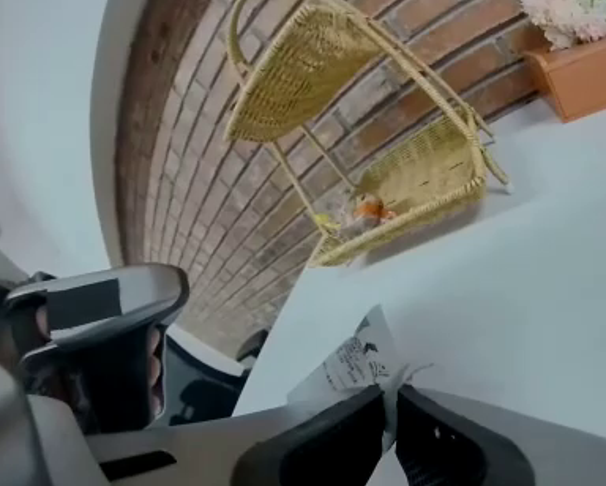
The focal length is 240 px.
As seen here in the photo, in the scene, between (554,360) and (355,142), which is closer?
(554,360)

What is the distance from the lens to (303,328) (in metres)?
0.325

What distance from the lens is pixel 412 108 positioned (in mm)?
359

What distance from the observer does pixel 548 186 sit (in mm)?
130

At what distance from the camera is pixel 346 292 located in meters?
0.296

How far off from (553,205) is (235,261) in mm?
948

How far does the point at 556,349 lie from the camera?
6.5cm

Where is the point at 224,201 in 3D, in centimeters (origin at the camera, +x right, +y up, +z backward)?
(-23.4, 12.4, -74.4)

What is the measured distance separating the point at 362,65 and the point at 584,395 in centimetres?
33.0

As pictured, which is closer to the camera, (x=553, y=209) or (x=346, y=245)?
(x=553, y=209)

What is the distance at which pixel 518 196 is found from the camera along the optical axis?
0.506ft

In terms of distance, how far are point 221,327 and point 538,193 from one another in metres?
1.843

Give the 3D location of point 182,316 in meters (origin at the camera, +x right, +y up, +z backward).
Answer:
(-1.023, -0.570, -1.961)

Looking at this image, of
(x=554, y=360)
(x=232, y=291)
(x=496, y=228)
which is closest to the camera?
(x=554, y=360)

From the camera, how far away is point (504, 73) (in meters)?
0.244

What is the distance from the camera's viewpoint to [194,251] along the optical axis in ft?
3.441

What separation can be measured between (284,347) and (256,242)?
1.677 ft

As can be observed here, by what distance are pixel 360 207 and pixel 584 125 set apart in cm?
26.8

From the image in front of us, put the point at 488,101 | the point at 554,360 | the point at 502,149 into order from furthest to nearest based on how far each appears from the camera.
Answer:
the point at 488,101, the point at 502,149, the point at 554,360

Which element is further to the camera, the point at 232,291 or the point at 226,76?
the point at 232,291

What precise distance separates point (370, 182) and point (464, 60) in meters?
0.259

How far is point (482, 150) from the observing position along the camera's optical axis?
15.9cm

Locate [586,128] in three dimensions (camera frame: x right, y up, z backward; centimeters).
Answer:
(26.8, 13.5, -12.1)
